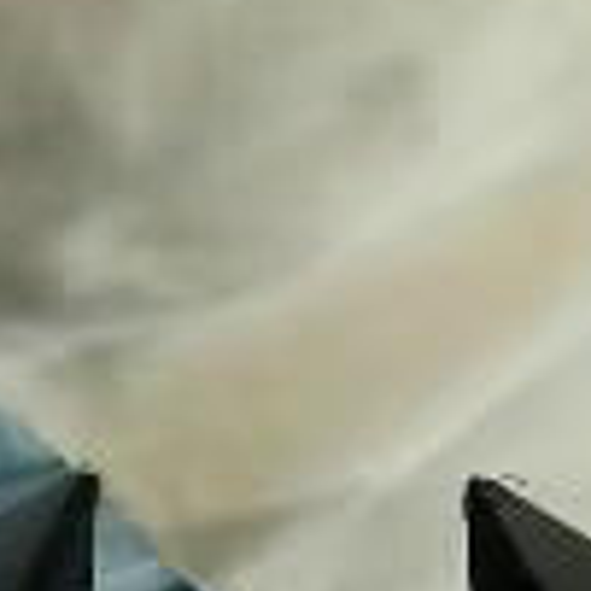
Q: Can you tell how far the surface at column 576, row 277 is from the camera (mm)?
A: ~209 millimeters.
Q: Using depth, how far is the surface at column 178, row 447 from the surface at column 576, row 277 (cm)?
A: ~6.5 centimeters.
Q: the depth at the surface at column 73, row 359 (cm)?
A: ~17.5 centimeters.
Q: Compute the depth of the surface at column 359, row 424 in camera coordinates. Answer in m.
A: ~0.201 meters.
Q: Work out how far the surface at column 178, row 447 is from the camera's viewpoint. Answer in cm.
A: ~19.2 centimeters.
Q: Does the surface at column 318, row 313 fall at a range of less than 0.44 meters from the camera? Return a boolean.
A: True
